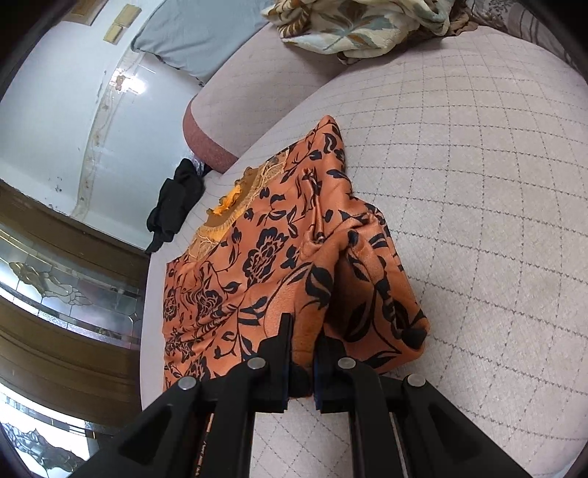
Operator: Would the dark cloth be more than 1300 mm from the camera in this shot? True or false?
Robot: False.
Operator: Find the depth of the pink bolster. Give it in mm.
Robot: Approx. 443 mm.
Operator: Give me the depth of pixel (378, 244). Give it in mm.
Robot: Approx. 162 mm.
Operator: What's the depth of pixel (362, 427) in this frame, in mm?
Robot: Approx. 46 mm.
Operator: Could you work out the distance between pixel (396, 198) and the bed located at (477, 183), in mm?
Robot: Approx. 77 mm.
